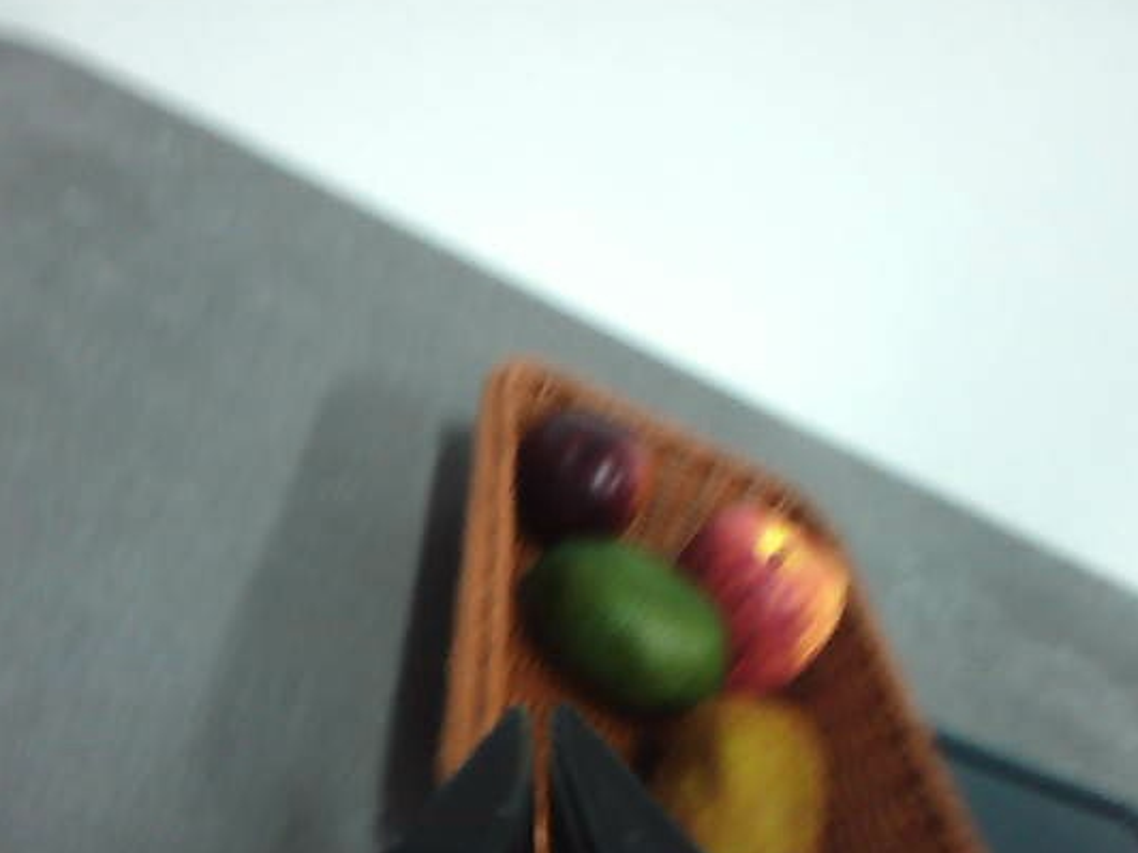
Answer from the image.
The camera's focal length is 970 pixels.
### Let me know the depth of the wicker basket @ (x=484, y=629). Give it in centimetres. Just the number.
29.0

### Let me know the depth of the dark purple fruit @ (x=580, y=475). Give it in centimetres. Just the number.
41.1

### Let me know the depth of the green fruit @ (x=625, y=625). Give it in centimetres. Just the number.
34.7

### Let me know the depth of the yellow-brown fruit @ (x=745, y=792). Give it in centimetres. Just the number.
29.8

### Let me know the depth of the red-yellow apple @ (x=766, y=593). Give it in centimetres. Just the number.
38.4

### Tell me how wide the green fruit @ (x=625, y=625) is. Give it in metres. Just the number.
0.057

